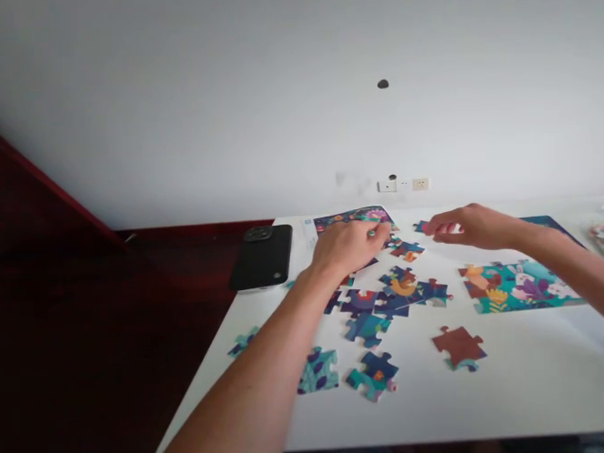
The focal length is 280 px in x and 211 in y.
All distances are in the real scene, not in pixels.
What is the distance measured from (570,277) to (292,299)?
1.019 ft

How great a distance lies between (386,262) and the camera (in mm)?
454

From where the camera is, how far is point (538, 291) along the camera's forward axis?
32.8 cm

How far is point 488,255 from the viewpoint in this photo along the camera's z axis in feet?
1.32

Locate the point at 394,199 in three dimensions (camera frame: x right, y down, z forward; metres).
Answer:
(0.482, -0.185, 1.405)

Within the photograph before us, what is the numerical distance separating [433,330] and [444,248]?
0.593ft

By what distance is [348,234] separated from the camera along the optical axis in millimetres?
385

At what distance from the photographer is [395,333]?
35.0 centimetres

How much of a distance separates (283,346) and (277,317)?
44 millimetres

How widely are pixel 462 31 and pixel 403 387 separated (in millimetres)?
1358

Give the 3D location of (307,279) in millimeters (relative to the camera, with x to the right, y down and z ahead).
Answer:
(11, 86, 370)

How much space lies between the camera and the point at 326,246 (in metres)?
0.40

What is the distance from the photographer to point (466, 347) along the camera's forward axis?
12.03 inches

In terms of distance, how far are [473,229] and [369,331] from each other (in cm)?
22.1

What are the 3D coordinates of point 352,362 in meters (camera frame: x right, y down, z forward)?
(0.062, 0.207, 0.340)

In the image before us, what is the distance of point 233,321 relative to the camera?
445 millimetres

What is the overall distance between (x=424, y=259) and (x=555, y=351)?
221 millimetres

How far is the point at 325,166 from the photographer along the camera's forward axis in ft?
4.68
